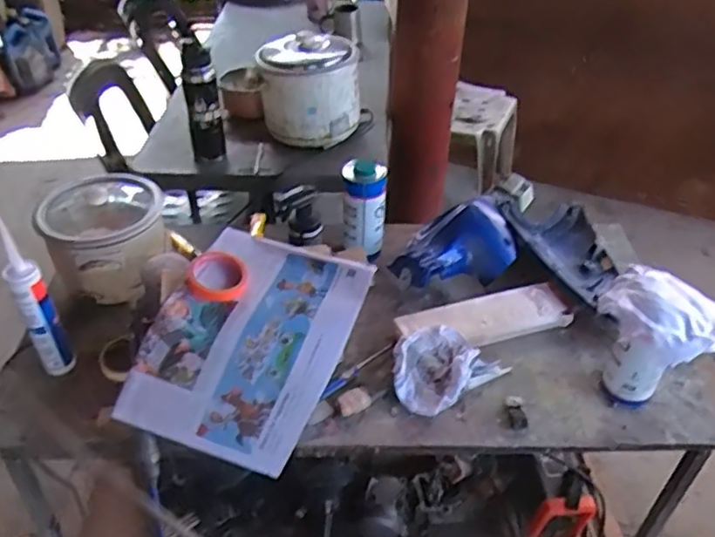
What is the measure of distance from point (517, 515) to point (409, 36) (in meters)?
1.121

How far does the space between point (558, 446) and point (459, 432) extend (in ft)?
0.528

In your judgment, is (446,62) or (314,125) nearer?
(314,125)

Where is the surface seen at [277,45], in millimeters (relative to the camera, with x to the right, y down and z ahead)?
(-187, -522, 1491)

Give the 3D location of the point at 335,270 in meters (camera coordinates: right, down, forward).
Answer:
(-0.036, 0.004, 1.025)

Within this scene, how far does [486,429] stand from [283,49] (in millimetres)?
985

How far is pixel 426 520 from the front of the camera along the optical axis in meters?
1.314

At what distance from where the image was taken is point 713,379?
1864mm

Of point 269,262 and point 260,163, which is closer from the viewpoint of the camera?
point 269,262

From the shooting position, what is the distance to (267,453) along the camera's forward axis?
3.220 ft

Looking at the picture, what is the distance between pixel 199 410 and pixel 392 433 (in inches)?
12.06

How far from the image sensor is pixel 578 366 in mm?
1123

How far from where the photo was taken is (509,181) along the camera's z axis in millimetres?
1395

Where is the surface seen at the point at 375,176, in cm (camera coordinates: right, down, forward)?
(3.4, -17.5, 121.3)

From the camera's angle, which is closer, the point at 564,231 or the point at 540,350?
the point at 540,350

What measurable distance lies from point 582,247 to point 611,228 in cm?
9.8

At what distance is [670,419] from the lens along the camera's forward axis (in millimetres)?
1054

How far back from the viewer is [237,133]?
1.632 m

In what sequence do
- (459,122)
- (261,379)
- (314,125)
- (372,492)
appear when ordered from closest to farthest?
(261,379), (372,492), (314,125), (459,122)

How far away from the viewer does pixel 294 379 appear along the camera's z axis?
93.8 centimetres

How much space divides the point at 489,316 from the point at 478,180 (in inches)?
46.21

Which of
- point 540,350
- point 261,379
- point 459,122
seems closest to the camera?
point 261,379

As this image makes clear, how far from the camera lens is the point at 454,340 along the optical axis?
1124 millimetres
